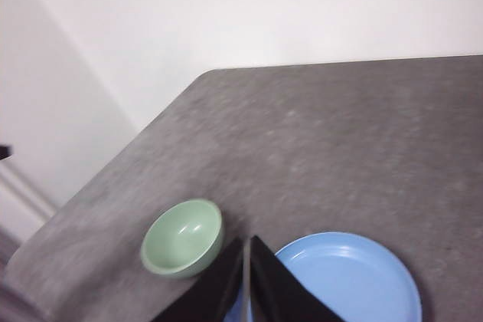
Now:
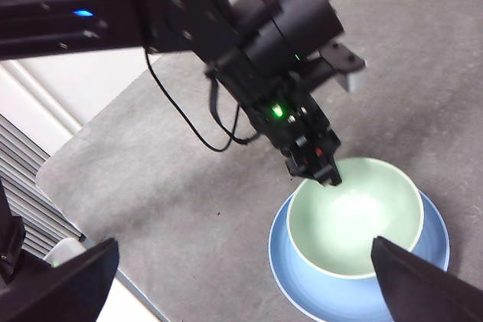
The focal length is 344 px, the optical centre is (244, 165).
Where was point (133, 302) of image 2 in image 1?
out of view
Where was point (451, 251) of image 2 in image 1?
[421, 307]
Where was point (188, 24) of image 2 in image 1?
moved
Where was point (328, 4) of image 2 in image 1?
moved
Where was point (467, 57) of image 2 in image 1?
[410, 123]
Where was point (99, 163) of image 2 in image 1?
[73, 248]
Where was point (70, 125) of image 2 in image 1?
[44, 210]
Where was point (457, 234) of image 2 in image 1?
[424, 289]
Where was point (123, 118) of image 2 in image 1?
[98, 200]
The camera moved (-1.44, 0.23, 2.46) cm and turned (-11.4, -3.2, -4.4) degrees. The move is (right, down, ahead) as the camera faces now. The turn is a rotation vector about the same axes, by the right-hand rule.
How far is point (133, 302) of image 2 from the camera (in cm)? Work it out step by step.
Match in image 1: out of view, so can't triangulate
Depth ≈ 47.6 cm
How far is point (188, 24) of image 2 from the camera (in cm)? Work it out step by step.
Match in image 1: it moved, so can't triangulate
Depth ≈ 26.0 cm
